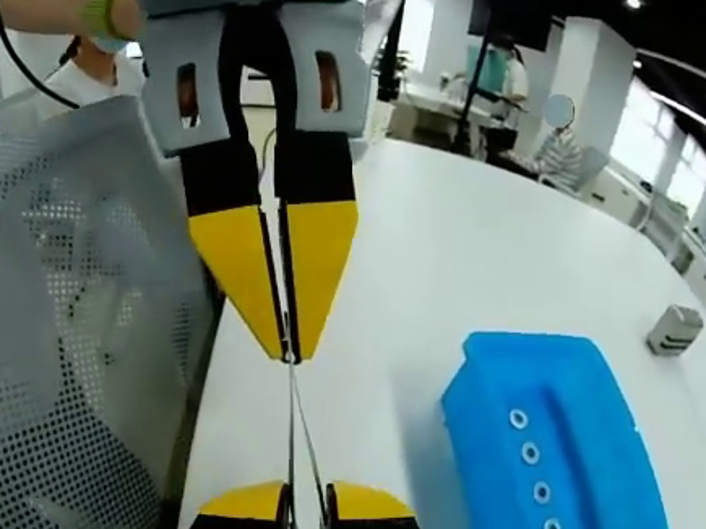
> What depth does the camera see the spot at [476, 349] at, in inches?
Roughly 6.5 in
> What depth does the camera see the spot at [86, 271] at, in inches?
Roughly 5.1 in
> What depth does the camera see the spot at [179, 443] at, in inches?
Roughly 6.2 in
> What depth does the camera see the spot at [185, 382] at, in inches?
Roughly 7.0 in
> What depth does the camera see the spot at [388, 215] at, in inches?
Roughly 15.1 in
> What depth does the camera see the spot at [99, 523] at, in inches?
Roughly 3.6 in
